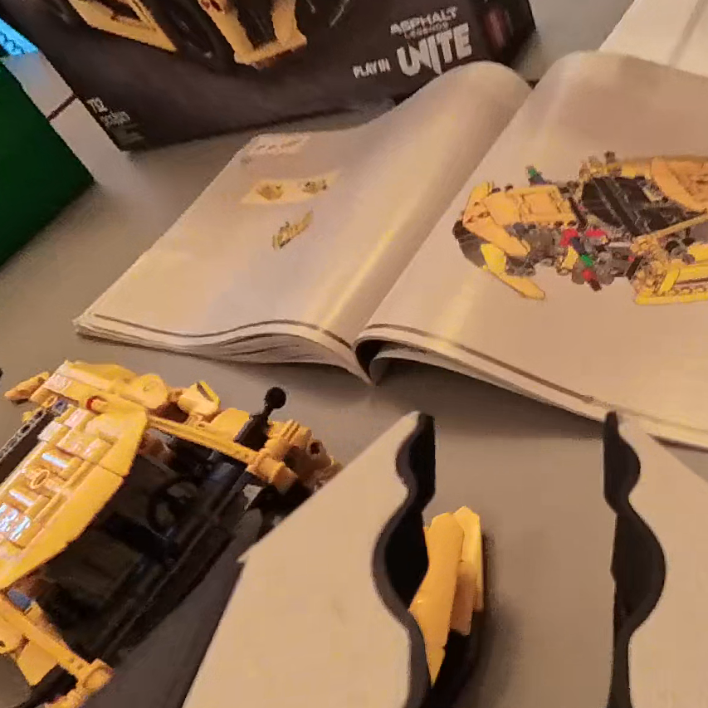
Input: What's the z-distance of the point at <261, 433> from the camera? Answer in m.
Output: 0.256 metres.
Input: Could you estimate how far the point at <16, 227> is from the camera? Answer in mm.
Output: 667 millimetres.
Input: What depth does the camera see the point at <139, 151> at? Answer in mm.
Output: 696 millimetres.
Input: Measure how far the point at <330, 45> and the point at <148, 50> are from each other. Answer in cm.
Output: 15.9 centimetres.
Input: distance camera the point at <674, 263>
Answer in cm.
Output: 25.3 centimetres.
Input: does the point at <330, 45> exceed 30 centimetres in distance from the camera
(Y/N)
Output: Y.
